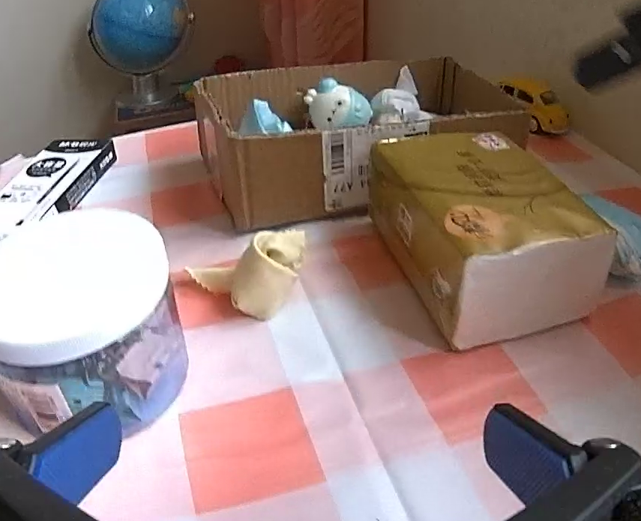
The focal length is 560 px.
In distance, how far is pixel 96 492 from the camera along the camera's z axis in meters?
0.212

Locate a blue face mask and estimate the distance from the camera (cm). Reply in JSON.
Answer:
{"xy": [639, 241], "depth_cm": 30.7}

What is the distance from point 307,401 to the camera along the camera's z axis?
0.836 ft

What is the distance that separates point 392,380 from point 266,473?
3.07 inches

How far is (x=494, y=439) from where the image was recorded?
5.11 inches

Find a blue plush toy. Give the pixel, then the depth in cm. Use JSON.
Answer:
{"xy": [337, 103], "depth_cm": 43.1}

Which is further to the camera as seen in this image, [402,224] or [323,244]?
[323,244]

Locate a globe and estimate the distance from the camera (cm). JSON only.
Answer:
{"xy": [141, 24], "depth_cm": 99.4}

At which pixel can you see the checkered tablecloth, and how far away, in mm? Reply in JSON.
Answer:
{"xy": [310, 342], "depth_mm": 287}

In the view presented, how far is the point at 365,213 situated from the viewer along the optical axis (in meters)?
0.388

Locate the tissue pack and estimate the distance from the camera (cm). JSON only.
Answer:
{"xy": [489, 230], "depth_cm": 26.1}

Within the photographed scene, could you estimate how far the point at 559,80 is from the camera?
0.534 m

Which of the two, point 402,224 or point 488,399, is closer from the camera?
point 488,399

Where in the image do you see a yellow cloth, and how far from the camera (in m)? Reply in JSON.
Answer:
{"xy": [261, 271], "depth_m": 0.287}

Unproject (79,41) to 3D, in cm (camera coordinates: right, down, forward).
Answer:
(-55.5, -51.3, 114.1)

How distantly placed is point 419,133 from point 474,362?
0.536 feet

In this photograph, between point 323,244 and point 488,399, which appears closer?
point 488,399

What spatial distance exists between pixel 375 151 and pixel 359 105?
0.357 ft

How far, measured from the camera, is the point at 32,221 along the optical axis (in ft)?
1.183

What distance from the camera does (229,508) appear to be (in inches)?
8.20

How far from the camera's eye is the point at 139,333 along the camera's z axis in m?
0.221

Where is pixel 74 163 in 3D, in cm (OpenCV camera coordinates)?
(-20.5, -8.3, 43.1)

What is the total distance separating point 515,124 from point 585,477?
344 mm
